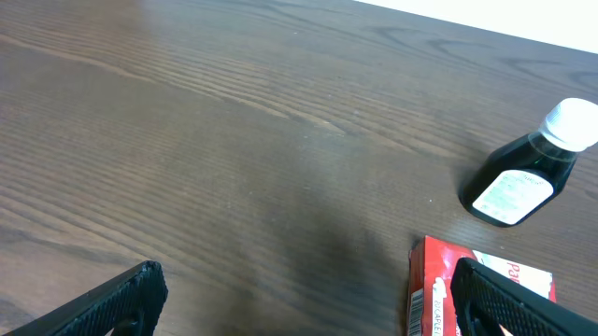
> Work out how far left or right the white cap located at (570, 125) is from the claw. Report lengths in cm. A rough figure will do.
17 right
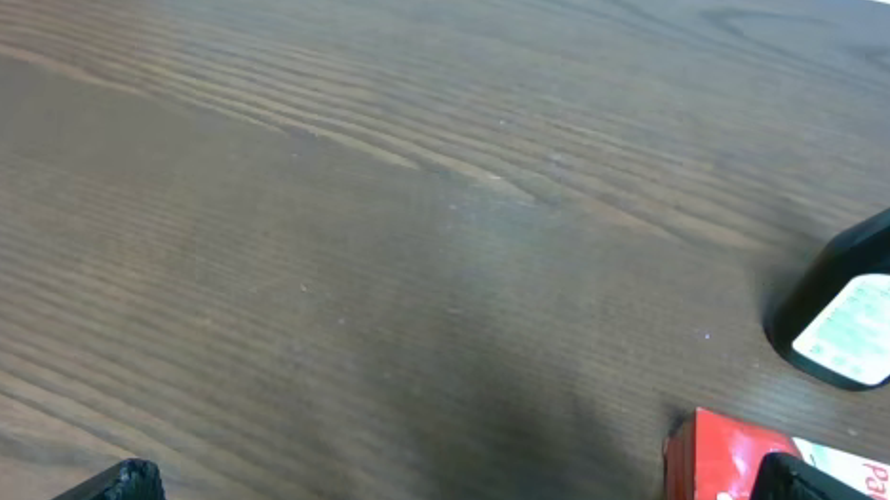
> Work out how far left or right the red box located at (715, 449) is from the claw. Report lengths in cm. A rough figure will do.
9 right
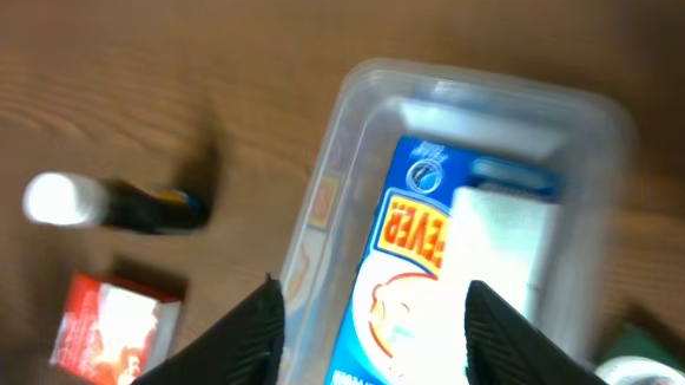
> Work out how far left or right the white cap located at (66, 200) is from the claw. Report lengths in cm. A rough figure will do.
18 left
